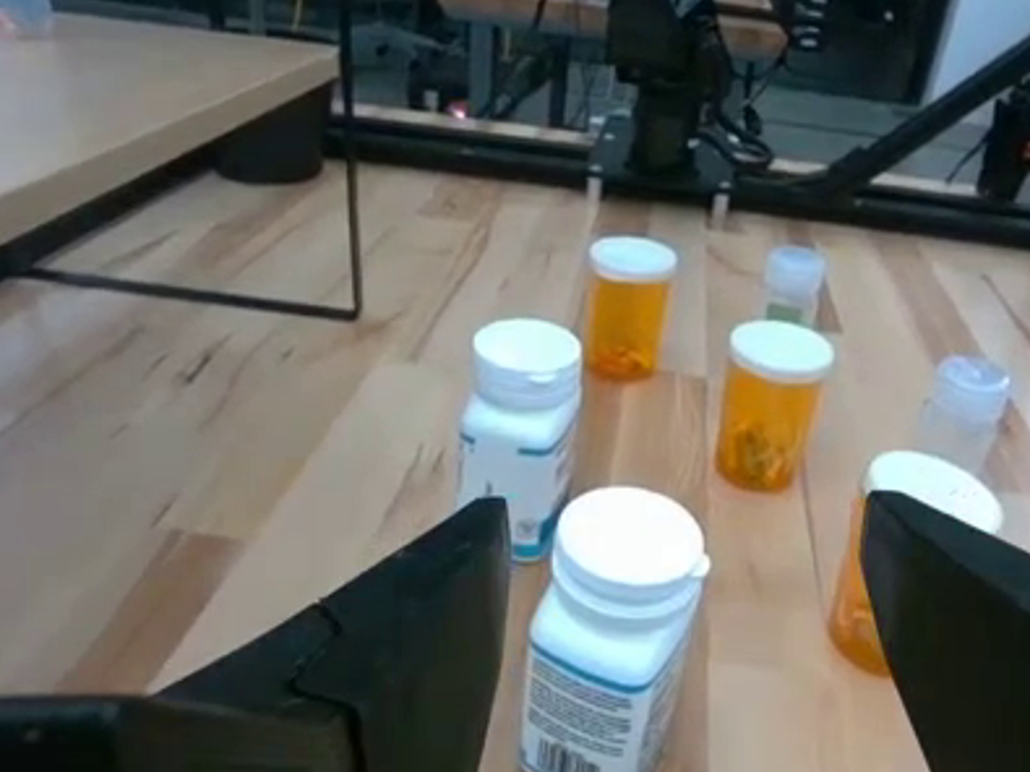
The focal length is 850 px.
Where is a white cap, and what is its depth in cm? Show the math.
Position in the image: (775, 350)
Edge pixels: (731, 352), (833, 352)
Size in pixels = 833 - 731 = 102 px
Physical size ≈ 4.4 cm
Distance from the camera = focal length · physical size / size in pixels = 850 · 4.4 / 102 = 36.7 cm
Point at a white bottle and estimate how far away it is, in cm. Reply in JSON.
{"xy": [632, 564], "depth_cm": 21.2}
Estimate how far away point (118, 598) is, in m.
0.291
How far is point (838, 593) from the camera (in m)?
0.307
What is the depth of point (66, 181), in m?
0.230
